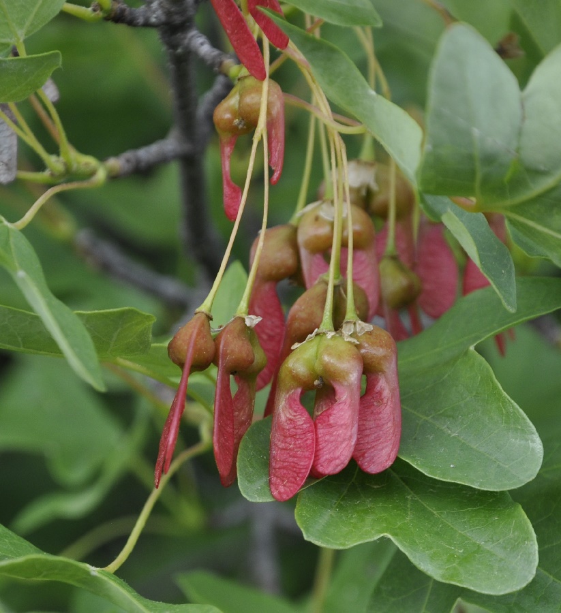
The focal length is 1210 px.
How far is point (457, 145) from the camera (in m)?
0.142
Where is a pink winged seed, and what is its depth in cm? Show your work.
Pixel: (173, 419)
Endpoints: (157, 488), (195, 334)
Size in pixels = √((195 − 157)² + (488 − 334)²) = 159 px
Actual size ≈ 2.0 cm
Distance = focal length × actual size ÷ size in pixels = 1210 × 2.0 ÷ 159 = 15.2 cm
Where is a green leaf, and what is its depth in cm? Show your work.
Pixel: (425, 525)
Endpoints: (302, 492), (537, 558)
Size in pixels = √((537 − 302)² + (558 − 492)²) = 244 px
Actual size ≈ 3.1 cm
Distance = focal length × actual size ÷ size in pixels = 1210 × 3.1 ÷ 244 = 15.4 cm
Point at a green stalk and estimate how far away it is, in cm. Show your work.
Pixel: (264, 223)
Endpoints: (245, 315), (268, 41)
Size in pixels = √((268 − 245)² + (315 − 41)²) = 275 px
Actual size ≈ 3.6 cm
Distance = focal length × actual size ÷ size in pixels = 1210 × 3.6 ÷ 275 = 15.8 cm
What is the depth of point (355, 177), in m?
0.187
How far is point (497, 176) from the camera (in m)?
0.148
